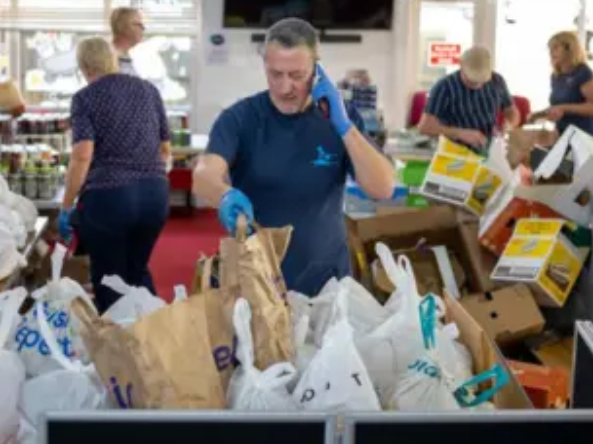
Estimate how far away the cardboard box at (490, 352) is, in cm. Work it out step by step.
Opposite edges: (445, 293), (514, 408)
Actual size ≈ 22.8 cm
Size in pixels = √((514 − 445)² + (408 − 293)²) = 134 px
Focal length ≈ 1080 px
Depth = focal length × actual size / size in pixels = 1080 × 22.8 / 134 = 183.8 cm
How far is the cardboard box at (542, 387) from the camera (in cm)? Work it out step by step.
Opposite edges: (509, 367), (569, 377)
Actual size ≈ 15.0 cm
Size in pixels = √((569 − 509)² + (377 − 367)²) = 61 px
Depth = focal length × actual size / size in pixels = 1080 × 15.0 / 61 = 265.6 cm
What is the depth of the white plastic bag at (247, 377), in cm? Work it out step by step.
Opposite edges: (242, 297), (238, 410)
Actual size ≈ 16.7 cm
Size in pixels = √((242 − 238)² + (410 − 297)²) = 113 px
Depth = focal length × actual size / size in pixels = 1080 × 16.7 / 113 = 159.6 cm
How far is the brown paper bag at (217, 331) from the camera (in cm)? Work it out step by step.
Opposite edges: (201, 254), (226, 392)
Actual size ≈ 21.6 cm
Size in pixels = √((226 − 201)² + (392 − 254)²) = 140 px
Depth = focal length × actual size / size in pixels = 1080 × 21.6 / 140 = 166.6 cm
